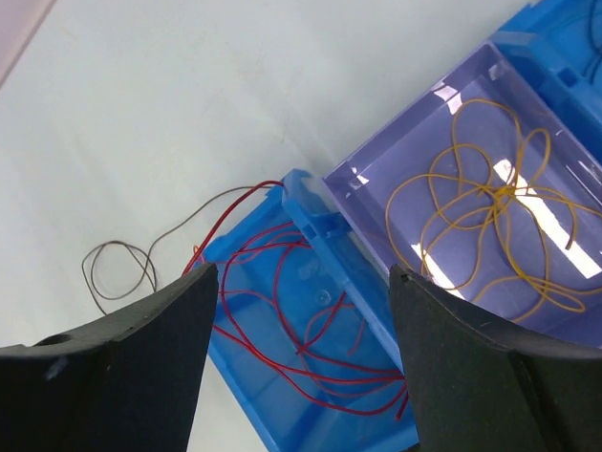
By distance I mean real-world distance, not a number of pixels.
range the point at 427,338 to the point at 237,237 = 29.8 cm.
range the point at 441,383 to the point at 66,116 = 62.3 cm.
nearest pick (the point at 335,101, the point at 384,321) = The point at 384,321.
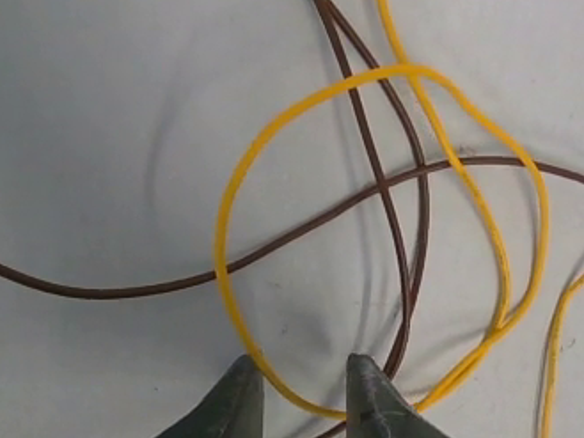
range the point at 574,87 to the point at 288,336 = 9.2 cm.
range the point at 201,224 to the point at 430,323 = 6.3 cm.
nearest pick (the point at 501,158, the point at 176,148) = The point at 176,148.
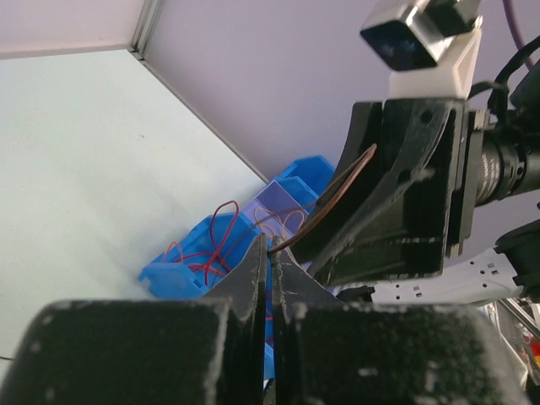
range the point at 497,194 to the point at 408,207 = 7.6 cm.
range the point at 67,152 to the point at 427,234 = 56.1 cm.
nearest pick (the point at 105,174, the point at 408,207) = The point at 408,207.
